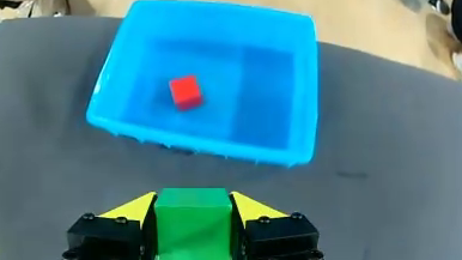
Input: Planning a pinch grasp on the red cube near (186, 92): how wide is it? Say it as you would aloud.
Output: thirty-three millimetres
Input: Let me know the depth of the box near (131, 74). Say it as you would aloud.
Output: three hundred seventeen millimetres
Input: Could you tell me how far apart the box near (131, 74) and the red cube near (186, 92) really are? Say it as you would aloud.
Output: eighty-three millimetres
